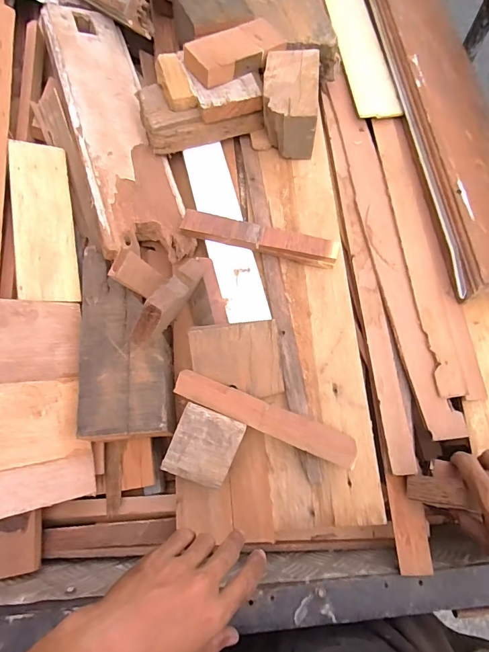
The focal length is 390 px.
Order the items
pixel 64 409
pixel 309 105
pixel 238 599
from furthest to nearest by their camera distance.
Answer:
1. pixel 309 105
2. pixel 64 409
3. pixel 238 599

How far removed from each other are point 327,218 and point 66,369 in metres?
0.425

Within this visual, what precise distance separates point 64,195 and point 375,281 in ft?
1.557

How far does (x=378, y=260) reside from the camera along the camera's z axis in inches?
21.94

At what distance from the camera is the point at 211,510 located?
0.479 metres

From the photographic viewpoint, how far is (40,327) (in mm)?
503

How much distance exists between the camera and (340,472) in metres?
0.469

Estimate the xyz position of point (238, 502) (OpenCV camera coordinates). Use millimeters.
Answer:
(-8, 217, 478)

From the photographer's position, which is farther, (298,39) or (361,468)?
(298,39)

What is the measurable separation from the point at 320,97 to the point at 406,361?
47.4 centimetres

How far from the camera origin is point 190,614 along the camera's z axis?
10.59 inches

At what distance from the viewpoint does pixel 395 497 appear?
0.460 m

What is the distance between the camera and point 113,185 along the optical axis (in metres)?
0.563

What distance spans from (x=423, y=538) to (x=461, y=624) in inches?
47.17

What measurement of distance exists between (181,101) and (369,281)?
0.379 metres

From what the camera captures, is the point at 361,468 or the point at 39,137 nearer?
the point at 361,468

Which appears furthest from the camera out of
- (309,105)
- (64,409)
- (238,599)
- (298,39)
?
(298,39)

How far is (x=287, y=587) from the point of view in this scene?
42.9 centimetres

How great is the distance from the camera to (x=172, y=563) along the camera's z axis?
29.3 cm

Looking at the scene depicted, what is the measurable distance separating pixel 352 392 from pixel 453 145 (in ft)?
1.285

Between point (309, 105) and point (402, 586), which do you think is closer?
point (402, 586)

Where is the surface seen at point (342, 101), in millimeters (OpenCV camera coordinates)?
(170, -386, 671)

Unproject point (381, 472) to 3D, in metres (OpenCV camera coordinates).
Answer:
(0.166, 0.178, 0.472)
